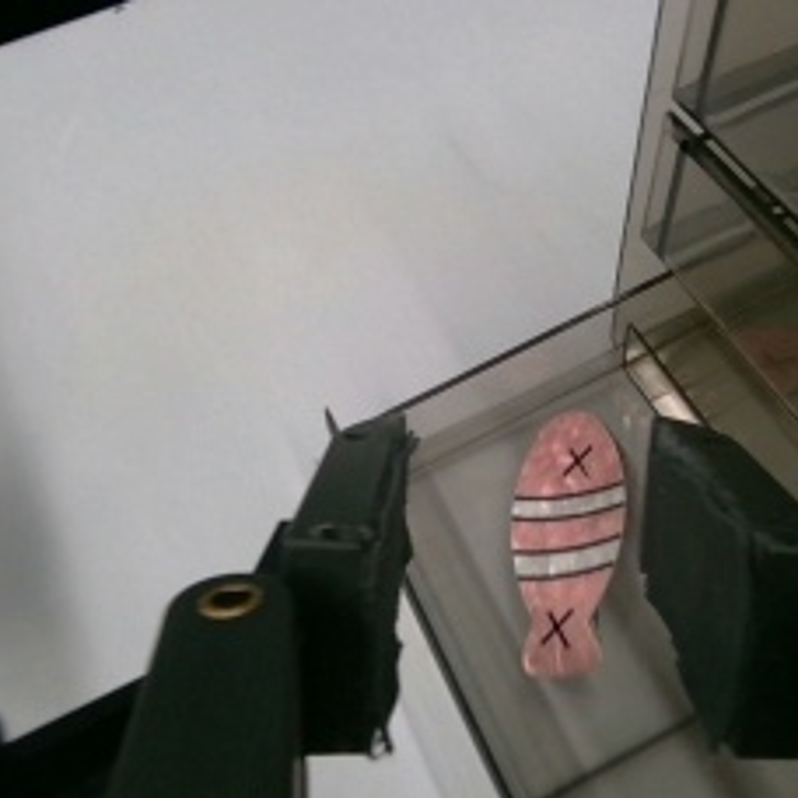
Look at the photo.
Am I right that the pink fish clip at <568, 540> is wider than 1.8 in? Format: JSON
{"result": false}
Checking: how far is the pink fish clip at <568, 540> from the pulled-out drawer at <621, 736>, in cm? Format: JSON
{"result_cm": 3.8}
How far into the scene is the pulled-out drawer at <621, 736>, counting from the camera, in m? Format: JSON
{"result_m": 0.144}
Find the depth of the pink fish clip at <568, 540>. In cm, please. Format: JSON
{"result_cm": 15.5}
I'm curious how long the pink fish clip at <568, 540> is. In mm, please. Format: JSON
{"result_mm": 57}
